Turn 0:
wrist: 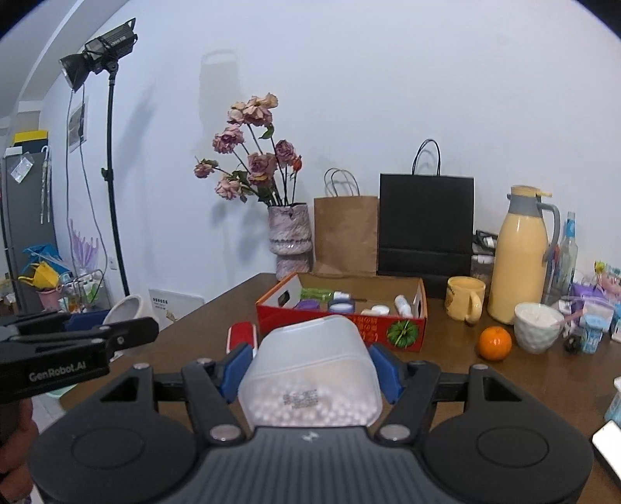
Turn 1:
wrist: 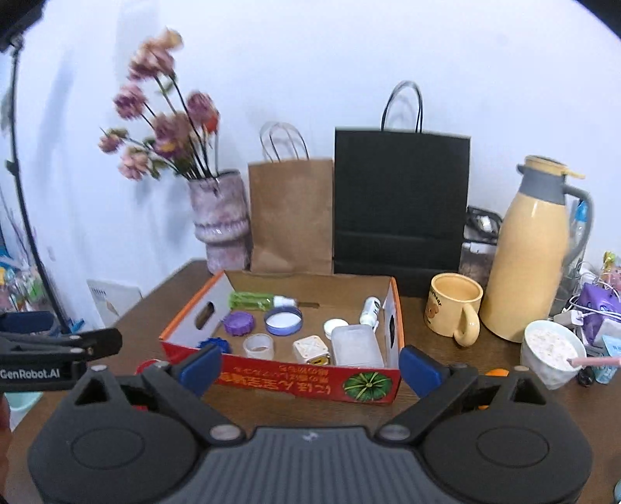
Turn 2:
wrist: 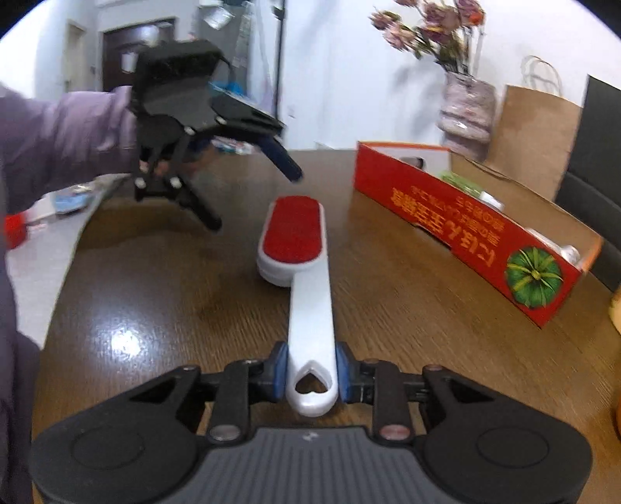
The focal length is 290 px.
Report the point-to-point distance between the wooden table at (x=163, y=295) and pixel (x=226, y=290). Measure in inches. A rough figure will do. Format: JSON {"result_in": 2}
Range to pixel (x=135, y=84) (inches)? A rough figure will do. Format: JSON {"result_in": 7}
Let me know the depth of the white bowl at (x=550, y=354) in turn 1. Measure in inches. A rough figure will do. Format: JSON {"result_in": 12}
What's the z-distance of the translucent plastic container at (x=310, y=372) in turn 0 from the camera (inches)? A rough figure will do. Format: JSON {"result_in": 4}
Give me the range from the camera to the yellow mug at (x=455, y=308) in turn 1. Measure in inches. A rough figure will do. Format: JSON {"result_in": 17}
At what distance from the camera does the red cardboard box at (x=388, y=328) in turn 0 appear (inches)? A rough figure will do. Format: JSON {"result_in": 20}
